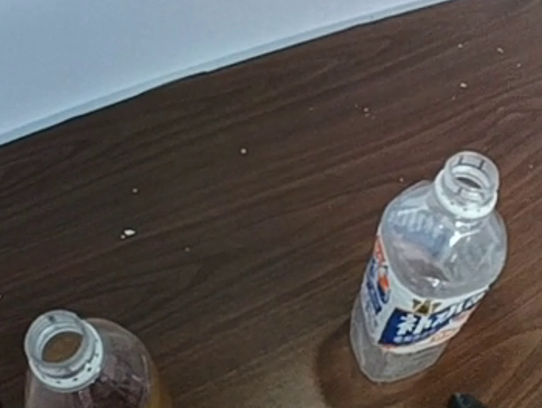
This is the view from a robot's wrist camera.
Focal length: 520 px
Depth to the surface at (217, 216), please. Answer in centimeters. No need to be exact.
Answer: 45 cm or so.
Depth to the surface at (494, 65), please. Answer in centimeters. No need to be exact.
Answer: 61 cm or so.
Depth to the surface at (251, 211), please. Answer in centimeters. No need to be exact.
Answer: 46 cm or so.
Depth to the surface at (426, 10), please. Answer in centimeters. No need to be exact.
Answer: 69 cm or so.
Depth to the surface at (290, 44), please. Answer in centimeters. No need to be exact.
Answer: 62 cm or so.
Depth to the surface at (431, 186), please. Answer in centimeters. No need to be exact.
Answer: 27 cm or so.
